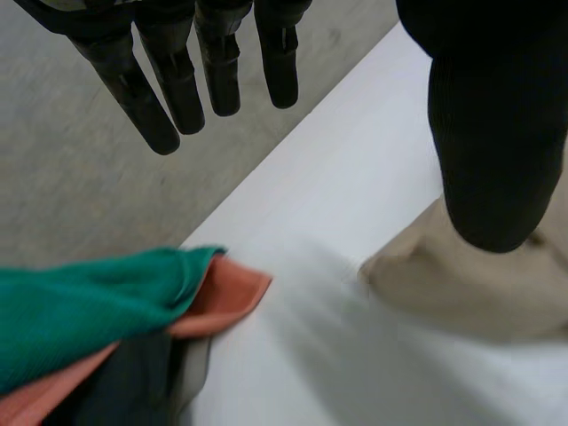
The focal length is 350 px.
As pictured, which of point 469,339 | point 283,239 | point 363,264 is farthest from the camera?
point 283,239

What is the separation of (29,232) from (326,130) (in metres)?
0.473

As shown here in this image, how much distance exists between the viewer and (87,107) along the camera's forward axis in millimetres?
506

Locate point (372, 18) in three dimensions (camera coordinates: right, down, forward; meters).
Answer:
(0.171, -0.388, 0.677)

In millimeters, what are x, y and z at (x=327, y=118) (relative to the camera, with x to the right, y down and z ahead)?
(71, -163, 582)

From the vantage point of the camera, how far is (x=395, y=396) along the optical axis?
0.698ft

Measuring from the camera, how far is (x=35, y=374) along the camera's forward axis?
0.247 meters

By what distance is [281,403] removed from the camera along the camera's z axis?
0.259 meters

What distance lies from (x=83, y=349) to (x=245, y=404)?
5.30 inches

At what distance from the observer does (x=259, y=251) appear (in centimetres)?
42.6

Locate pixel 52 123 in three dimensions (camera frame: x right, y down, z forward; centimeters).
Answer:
(-33.0, -13.1, 49.2)

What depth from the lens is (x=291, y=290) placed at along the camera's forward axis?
0.341 metres

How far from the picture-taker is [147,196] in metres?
0.576

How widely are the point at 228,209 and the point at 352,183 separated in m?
0.246

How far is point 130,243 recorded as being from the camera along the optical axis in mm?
585

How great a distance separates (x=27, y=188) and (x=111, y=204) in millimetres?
112

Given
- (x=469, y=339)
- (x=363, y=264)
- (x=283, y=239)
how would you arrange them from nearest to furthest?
(x=469, y=339)
(x=363, y=264)
(x=283, y=239)

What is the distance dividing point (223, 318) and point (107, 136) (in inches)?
13.91

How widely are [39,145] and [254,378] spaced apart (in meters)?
0.446

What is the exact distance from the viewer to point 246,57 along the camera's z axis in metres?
0.591

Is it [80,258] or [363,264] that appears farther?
[80,258]

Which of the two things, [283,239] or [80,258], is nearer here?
[283,239]

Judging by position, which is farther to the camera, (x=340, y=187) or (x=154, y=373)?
(x=340, y=187)
